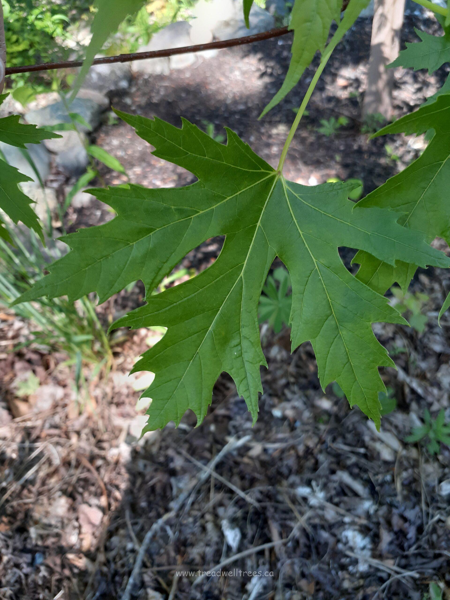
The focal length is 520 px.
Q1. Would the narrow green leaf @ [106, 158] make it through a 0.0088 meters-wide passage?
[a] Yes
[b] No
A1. b

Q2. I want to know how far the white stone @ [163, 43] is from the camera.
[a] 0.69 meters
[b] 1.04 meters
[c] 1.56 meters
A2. c

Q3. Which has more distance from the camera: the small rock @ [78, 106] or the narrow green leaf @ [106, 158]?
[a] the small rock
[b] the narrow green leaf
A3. a

